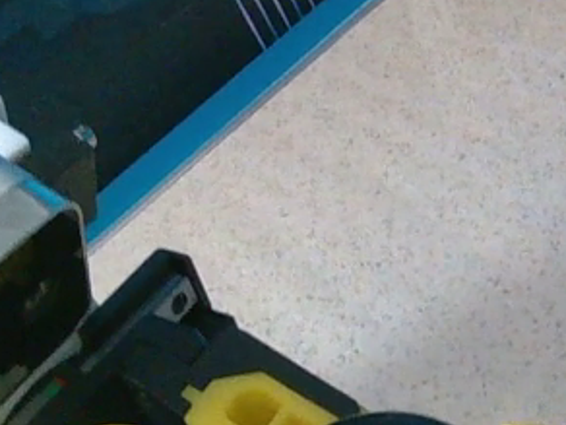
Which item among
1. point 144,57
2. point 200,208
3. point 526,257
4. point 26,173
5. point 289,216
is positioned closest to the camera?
point 26,173

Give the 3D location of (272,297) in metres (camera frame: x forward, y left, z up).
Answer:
(0.564, 0.008, -0.062)

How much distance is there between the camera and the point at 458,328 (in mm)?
481

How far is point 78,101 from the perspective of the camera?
2.341 ft

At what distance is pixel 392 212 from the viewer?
568mm

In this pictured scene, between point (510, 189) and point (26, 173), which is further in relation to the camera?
point (510, 189)

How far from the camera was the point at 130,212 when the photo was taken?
0.723 metres

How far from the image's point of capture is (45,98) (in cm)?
69.4

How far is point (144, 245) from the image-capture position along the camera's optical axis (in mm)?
664

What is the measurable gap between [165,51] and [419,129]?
277 mm

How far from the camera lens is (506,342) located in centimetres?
46.0

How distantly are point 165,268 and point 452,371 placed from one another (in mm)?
302

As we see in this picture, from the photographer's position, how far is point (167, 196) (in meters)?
0.694

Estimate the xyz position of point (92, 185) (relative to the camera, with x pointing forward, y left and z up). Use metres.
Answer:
(0.160, 0.040, 0.006)

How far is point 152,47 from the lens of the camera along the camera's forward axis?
735 mm

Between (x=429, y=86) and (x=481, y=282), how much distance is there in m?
0.214

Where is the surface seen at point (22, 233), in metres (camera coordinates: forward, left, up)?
(0.128, 0.043, -0.003)

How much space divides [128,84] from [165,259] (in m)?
0.559

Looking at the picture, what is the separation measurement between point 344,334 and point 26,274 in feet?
1.303

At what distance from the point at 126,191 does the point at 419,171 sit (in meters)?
0.308

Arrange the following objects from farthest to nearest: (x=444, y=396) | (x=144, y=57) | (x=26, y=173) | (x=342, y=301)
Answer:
(x=144, y=57) > (x=342, y=301) > (x=444, y=396) > (x=26, y=173)

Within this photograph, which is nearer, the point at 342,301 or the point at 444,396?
the point at 444,396

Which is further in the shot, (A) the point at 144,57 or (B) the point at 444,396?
(A) the point at 144,57
